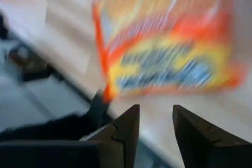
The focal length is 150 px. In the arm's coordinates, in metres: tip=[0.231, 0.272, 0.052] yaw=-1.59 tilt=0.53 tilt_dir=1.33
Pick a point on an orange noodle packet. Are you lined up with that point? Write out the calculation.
Orange noodle packet: at (168, 51)
Going straight down, the gripper lands at: (180, 90)
Offset right in the picture ≈ -0.011 m
Offset up in the picture ≈ 0.040 m
Picture right, in the arm's axes = (cos(yaw), sin(yaw)) = (cos(-1.59), sin(-1.59)) = (-0.019, -1.000)
Picture up, in the arm's axes = (-sin(yaw), cos(yaw)) = (1.000, -0.019)
Move = offset right × picture right + offset up × picture up = -0.011 × (-0.019, -1.000) + 0.040 × (1.000, -0.019) = (0.040, 0.010) m
New position = tip + move = (0.231, 0.272) + (0.040, 0.010) = (0.271, 0.282) m
Distance to move = √(0.040² + 0.010²) = 0.041 m
Lined up (within 0.02 m)? 0.041 ≥ 0.02, so no
